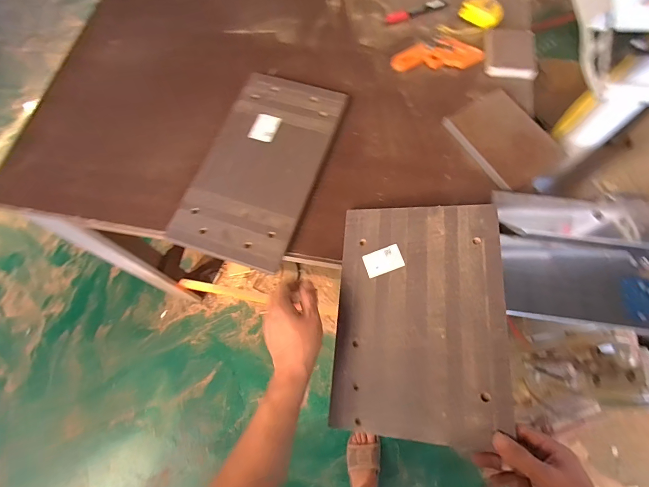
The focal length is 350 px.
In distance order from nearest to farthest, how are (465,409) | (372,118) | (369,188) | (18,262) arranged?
(465,409)
(369,188)
(372,118)
(18,262)

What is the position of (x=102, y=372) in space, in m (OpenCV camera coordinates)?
(-0.845, 0.490, 1.338)

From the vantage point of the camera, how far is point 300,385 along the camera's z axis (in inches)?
17.04

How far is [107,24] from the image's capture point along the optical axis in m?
0.857

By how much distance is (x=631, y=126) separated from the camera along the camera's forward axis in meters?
0.981

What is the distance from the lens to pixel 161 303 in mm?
1440

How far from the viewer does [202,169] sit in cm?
66.3

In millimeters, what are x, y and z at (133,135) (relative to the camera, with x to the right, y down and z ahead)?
(-387, -218, 711)

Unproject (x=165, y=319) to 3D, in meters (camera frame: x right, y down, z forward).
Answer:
(-0.640, 0.306, 1.417)

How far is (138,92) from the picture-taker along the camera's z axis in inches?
30.15

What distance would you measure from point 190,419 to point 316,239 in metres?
1.042

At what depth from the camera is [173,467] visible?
1.237m

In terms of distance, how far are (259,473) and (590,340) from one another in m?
0.617

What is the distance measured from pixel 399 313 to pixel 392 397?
118 millimetres

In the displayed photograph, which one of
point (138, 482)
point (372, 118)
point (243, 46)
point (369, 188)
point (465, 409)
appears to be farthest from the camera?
point (138, 482)

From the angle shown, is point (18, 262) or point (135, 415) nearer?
point (135, 415)

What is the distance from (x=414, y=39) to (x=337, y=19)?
187 millimetres

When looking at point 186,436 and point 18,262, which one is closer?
point 186,436

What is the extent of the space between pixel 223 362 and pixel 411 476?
76.9 centimetres

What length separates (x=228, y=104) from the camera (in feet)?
2.388

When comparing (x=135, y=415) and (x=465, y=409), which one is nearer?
(x=465, y=409)

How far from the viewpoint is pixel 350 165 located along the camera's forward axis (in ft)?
2.166

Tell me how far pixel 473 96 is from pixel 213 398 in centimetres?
126.0
